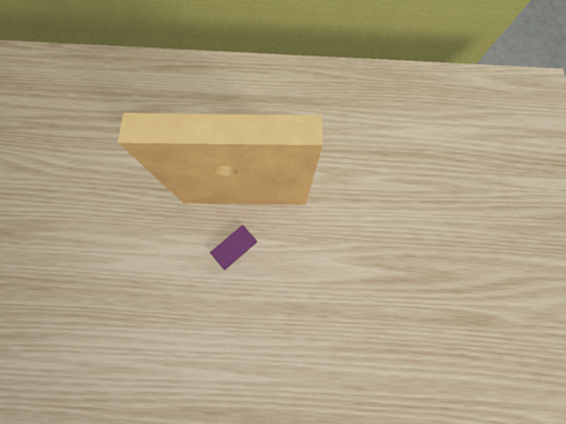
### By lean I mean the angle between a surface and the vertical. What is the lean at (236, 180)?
0°.

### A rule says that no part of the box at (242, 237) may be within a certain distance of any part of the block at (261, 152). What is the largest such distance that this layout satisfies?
4 cm.

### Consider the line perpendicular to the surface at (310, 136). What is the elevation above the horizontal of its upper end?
90°.

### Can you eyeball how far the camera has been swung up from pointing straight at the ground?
16°.

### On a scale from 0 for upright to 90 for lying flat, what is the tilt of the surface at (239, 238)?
90°.

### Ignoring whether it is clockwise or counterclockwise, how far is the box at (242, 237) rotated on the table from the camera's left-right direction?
42°.

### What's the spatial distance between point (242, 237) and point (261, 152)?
18 cm.

